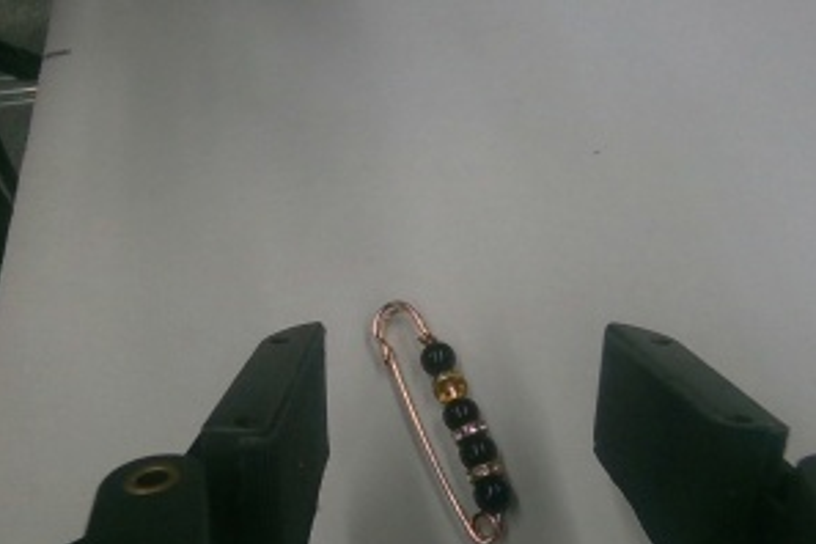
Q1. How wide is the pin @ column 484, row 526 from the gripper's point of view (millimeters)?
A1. 14 mm

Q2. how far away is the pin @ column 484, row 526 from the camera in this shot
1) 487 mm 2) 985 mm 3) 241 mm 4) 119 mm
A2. 4

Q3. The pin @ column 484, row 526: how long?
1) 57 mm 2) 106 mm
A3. 1

